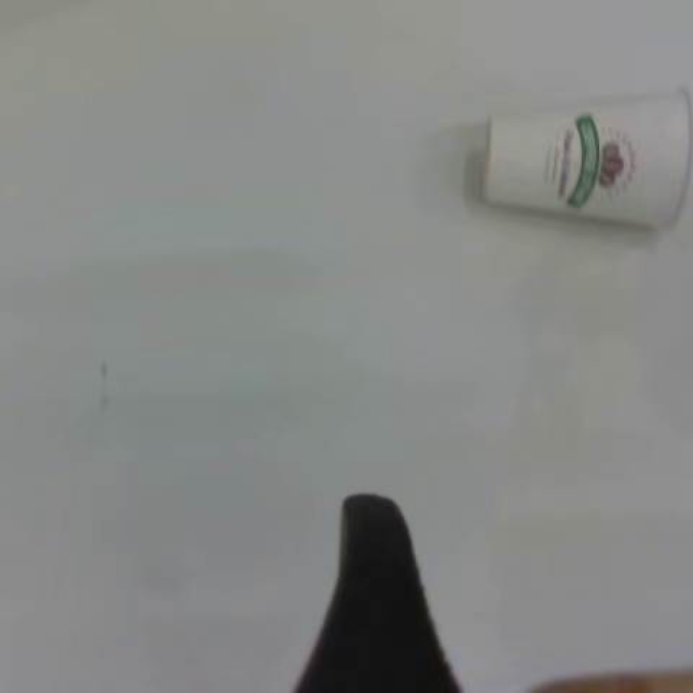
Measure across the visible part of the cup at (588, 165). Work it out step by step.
True size: about 7.1 cm
Edge pixels: (588, 103), (588, 217)
Apparent size = 217 - 103 = 114 px
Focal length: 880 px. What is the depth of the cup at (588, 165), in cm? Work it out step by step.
Distance = focal length * true size / apparent size = 880 * 7.1 / 114 = 54.8 cm
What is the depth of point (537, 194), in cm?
55.9
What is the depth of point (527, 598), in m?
0.50
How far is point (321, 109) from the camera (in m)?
0.65
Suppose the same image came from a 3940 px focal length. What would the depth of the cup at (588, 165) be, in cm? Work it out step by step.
Distance = focal length * true size / apparent size = 3940 * 7.1 / 114 = 245.4 cm
